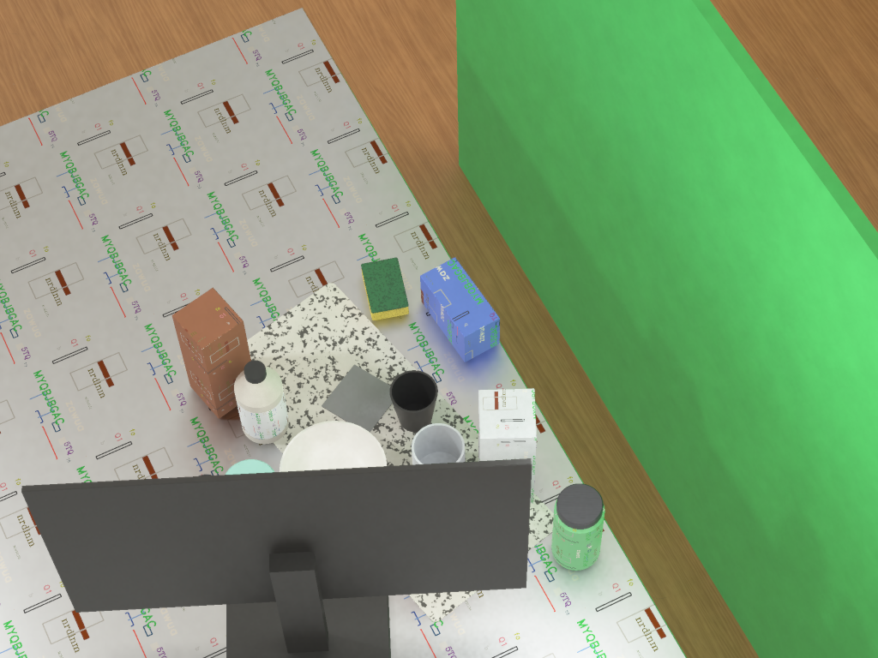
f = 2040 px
Please tell me the depth of the point at (386, 594) as seen from the camera. A rough figure will do. Answer in a sentence.
In camera coordinates, the point at (386, 594) has a depth of 2.6 m.
does the camera sit more than 1 m from the bottle at (261, 403)
Yes.
What is the depth value of the tile at (359, 398)? A rough figure will do. Answer in a sentence.
Looking through the camera, the tile at (359, 398) is about 2.9 m away.
Estimate the true distance between the tile at (359, 398) and the bottle at (261, 403). A rough figure will do. Answer in a sentence.
The real-world distance between the tile at (359, 398) and the bottle at (261, 403) is approximately 0.2 m.
Estimate depth: the cup at (414, 399). A rough figure will do. Answer in a sentence.
From the viewpoint of this photo, the cup at (414, 399) is 2.9 m away.
The sponge at (385, 289) to the cup at (414, 399), how far? A rough figure will do. Answer in a sentence.
A straight line from the sponge at (385, 289) to the cup at (414, 399) would be 0.2 m long.
How far is the point at (268, 425) from where the picture was taken? A rough figure will do. Answer in a sentence.
The camera sees the point at (268, 425) at a depth of 2.8 m.
Tell me the distance between the point at (131, 57) and the point at (200, 491). A rough figure will do. Answer in a sentence.
Between the point at (131, 57) and the point at (200, 491), the distance is 1.9 m.
